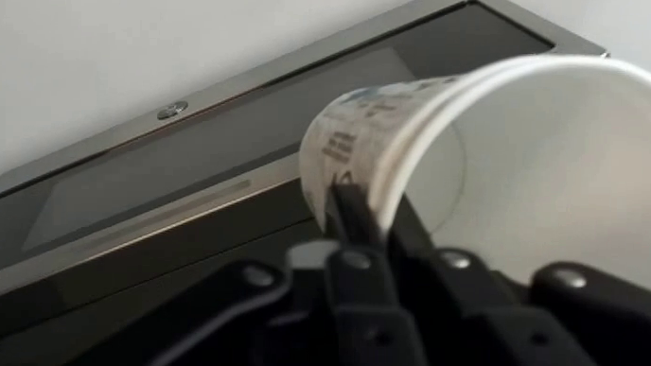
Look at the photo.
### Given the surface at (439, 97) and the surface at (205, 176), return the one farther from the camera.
surface at (205, 176)

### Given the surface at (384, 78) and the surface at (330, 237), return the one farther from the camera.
surface at (384, 78)

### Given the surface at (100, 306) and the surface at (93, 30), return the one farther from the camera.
surface at (93, 30)

